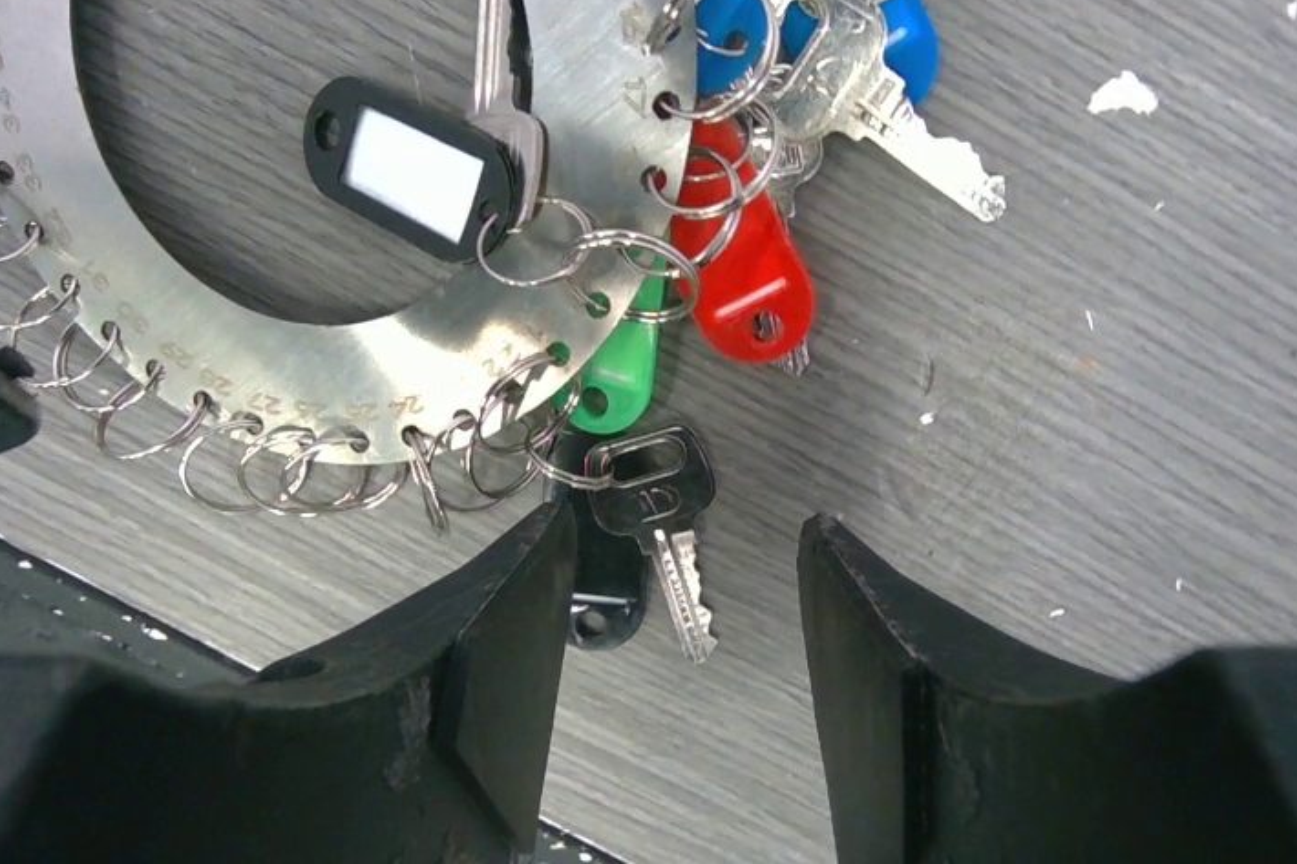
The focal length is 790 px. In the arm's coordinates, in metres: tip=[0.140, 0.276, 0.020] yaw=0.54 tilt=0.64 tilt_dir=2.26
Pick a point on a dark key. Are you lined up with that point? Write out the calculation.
Dark key: pixel (653, 490)
Spot straight below the gripper: (688, 516)
Error right in the image ≈ -0.006 m
Error up in the image ≈ 0.005 m
Image right, in the arm's axes = (cos(yaw), sin(yaw)) = (cos(0.54), sin(0.54)) = (0.858, 0.514)
Image up, in the arm's axes = (-sin(yaw), cos(yaw)) = (-0.514, 0.858)
Move = error right × image right + error up × image up = -0.006 × (0.858, 0.514) + 0.005 × (-0.514, 0.858) = (-0.008, 0.001) m
Target = tip + move = (0.140, 0.276) + (-0.008, 0.001) = (0.132, 0.277) m
Length of the move = √((-0.008)² + 0.001²) = 0.008 m
Lined up (within 0.02 m)? 0.008 < 0.02, so yes
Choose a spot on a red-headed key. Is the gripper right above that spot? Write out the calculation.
Red-headed key: pixel (751, 280)
Spot straight below the gripper: (688, 516)
Error right in the image ≈ 0.013 m
Error up in the image ≈ 0.047 m
Image right, in the arm's axes = (cos(yaw), sin(yaw)) = (cos(0.54), sin(0.54)) = (0.858, 0.514)
Image up, in the arm's axes = (-sin(yaw), cos(yaw)) = (-0.514, 0.858)
Move = error right × image right + error up × image up = 0.013 × (0.858, 0.514) + 0.047 × (-0.514, 0.858) = (-0.013, 0.047) m
Target = tip + move = (0.140, 0.276) + (-0.013, 0.047) = (0.127, 0.323) m
Length of the move = √((-0.013)² + 0.047²) = 0.049 m
Lined up (within 0.02 m)? 0.049 ≥ 0.02, so no
